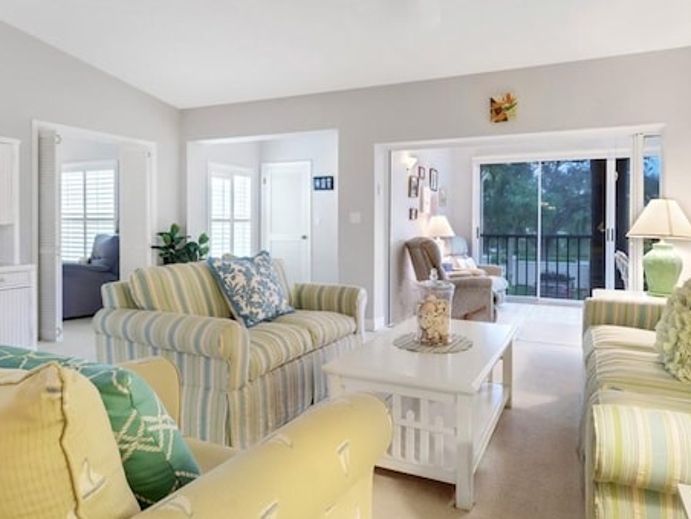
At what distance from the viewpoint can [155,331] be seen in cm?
225

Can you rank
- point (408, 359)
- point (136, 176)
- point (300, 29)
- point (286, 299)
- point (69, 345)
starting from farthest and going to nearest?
point (136, 176), point (69, 345), point (300, 29), point (286, 299), point (408, 359)

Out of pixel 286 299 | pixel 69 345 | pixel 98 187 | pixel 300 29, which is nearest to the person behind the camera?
pixel 286 299

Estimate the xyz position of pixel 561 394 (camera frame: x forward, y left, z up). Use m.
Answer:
(2.82, -1.40, -0.87)

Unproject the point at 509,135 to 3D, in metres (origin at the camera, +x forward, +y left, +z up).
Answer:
(3.89, -1.47, 1.10)

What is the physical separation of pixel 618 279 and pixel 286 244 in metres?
4.56

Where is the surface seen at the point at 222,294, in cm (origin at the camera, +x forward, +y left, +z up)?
(275, 70, -20)

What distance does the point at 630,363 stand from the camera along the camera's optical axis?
68.8 inches

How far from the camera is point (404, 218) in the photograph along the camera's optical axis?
5.18 m

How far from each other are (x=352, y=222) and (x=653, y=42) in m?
3.00

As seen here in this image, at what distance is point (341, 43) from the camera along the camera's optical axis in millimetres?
3799

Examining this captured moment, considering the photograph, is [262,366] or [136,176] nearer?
[262,366]

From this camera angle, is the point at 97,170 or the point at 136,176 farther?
the point at 97,170

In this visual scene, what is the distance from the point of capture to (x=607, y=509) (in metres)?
1.12

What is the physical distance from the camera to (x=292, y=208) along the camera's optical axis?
21.9ft

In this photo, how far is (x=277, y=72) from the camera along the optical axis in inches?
175

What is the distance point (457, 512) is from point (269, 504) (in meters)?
1.21

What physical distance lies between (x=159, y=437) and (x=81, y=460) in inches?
8.5

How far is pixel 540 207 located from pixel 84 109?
5555 millimetres

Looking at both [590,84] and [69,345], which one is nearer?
[590,84]

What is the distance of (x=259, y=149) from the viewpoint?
679cm

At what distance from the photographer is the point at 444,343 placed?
220 centimetres

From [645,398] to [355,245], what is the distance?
11.4 ft
